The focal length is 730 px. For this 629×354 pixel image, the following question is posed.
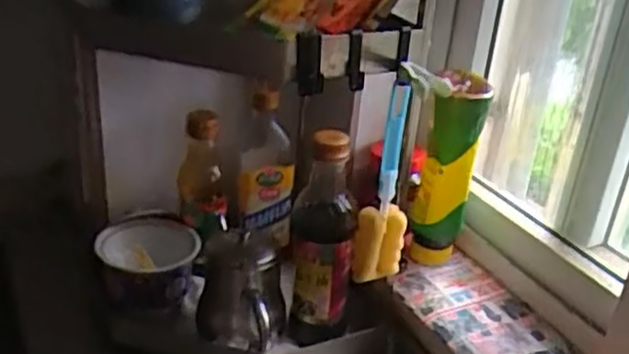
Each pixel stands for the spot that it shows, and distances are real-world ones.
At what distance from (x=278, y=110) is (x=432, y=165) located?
233 millimetres

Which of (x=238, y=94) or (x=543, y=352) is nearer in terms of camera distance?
(x=543, y=352)

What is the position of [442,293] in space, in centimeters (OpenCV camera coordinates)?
(15.3, 13.9, 85.5)

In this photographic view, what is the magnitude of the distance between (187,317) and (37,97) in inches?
17.31

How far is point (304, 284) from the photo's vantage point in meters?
0.846

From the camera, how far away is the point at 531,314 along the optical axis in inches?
32.29

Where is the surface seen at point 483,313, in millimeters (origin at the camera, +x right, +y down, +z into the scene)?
(195, 157, 827)

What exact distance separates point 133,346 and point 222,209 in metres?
0.207

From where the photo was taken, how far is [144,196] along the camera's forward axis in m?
1.242

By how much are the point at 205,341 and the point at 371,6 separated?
0.422 meters

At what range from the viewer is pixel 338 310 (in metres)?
0.868

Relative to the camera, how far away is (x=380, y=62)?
2.405 ft

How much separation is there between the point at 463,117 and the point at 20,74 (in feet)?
2.287

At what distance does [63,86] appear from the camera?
3.528 ft

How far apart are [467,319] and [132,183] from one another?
66.3 centimetres

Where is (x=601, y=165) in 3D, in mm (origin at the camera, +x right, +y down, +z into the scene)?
(318, -12, 795)

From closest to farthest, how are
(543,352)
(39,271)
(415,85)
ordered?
(415,85) → (543,352) → (39,271)

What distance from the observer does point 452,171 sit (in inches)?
31.50

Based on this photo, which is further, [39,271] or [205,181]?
[39,271]

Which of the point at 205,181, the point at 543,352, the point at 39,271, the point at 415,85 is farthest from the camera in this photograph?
the point at 39,271

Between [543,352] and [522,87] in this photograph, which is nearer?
[543,352]

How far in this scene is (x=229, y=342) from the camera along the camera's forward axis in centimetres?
83.6

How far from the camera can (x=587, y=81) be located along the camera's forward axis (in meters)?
0.855
